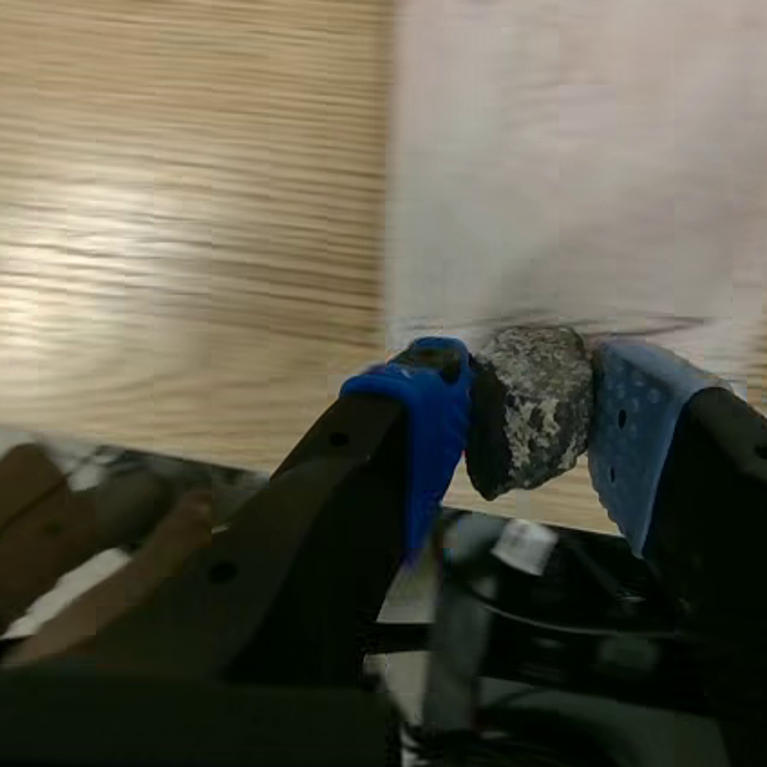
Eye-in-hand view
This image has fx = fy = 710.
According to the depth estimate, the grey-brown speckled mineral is 144 mm from the camera.
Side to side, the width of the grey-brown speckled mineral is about 24 mm.
